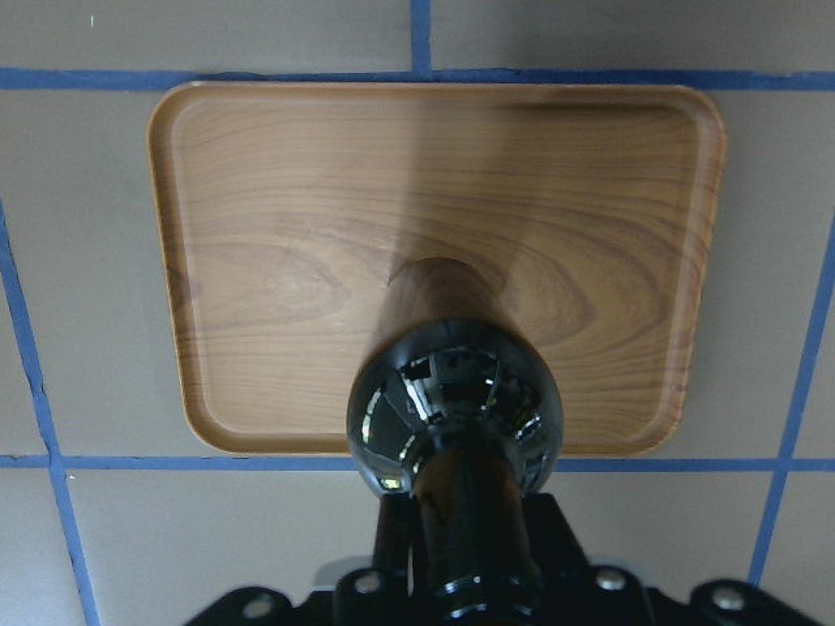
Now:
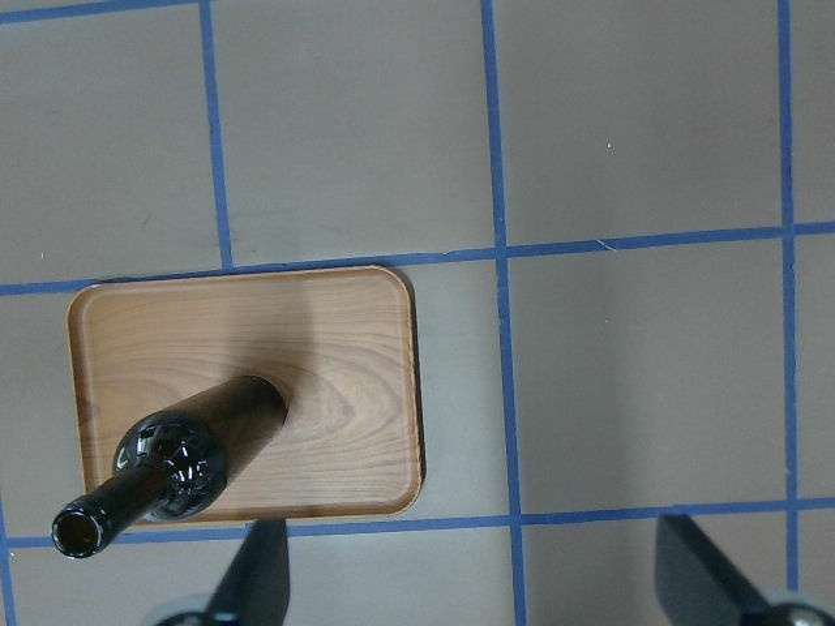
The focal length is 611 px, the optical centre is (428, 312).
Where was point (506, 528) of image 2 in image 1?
[768, 475]
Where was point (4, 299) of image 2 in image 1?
[31, 95]
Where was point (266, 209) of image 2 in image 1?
out of view
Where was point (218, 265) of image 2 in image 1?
[406, 63]
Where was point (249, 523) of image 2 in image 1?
hidden
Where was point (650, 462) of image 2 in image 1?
out of view
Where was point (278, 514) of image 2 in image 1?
hidden
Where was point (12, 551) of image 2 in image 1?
[71, 472]
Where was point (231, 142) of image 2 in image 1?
out of view
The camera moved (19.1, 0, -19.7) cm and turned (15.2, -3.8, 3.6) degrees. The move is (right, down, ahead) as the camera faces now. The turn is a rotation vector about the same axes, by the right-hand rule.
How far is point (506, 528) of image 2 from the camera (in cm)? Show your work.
Same point in image 1: (768, 475)
Lens distortion: small
Corrected for the turn = (768, 475) rotated by (-15.2, 3.8, -3.6) degrees = (884, 651)
Parallax in x = 884 − 506 = 378 px
Pixels from centre = 884 − 428 = 456 px
Depth = (focal length × move right − pixels from centre × move ahead) / parallax = (611 × 19.1 − 456 × (-19.7)) / 378 = (11670.1 − (-8983.2)) / 378 = 20653.3 / 378 = 54.6 cm
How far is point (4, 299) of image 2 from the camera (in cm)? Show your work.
Same point in image 1: (31, 95)
Lens distortion: small
Corrected for the turn = (31, 95) rotated by (-15.2, 3.8, -3.6) degrees = (97, 292)
Parallax in x = 97 − 4 = 93 px
Pixels from centre = 97 − 428 = -331 px
Depth = (focal length × move right − pixels from centre × move ahead) / parallax = (611 × 19.1 − (-331) × (-19.7)) / 93 = (11670.1 − 6520.7) / 93 = 5149.4 / 93 = 55.4 cm
